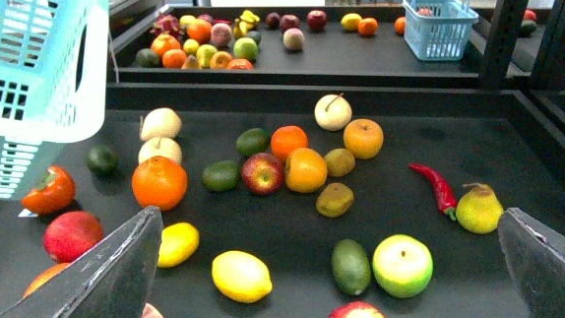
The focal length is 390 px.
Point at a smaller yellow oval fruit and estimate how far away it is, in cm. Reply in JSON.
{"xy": [177, 244], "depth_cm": 60.3}
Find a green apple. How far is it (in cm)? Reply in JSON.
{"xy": [401, 265], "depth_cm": 54.2}
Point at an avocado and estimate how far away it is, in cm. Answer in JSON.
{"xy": [350, 265], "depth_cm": 56.0}
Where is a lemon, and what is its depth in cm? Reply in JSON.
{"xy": [241, 276], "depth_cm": 54.3}
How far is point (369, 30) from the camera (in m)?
1.597
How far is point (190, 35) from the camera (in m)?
1.534
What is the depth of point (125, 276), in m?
0.081
